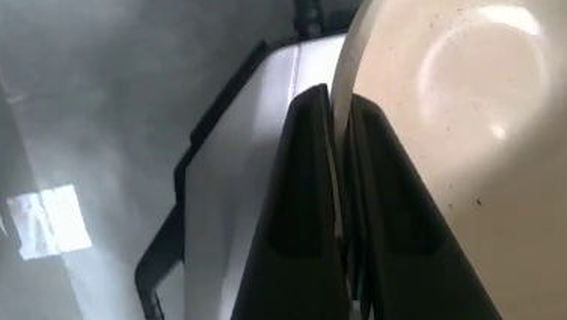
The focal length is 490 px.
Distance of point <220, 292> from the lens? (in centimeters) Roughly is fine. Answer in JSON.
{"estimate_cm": 52}
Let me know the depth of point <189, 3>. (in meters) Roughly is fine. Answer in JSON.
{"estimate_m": 0.63}
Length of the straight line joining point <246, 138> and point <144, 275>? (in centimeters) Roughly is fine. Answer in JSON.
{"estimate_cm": 19}
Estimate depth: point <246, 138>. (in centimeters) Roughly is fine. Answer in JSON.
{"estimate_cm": 46}
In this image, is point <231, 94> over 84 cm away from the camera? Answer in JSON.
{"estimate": false}
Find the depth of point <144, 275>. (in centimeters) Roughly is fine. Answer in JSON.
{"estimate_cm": 53}
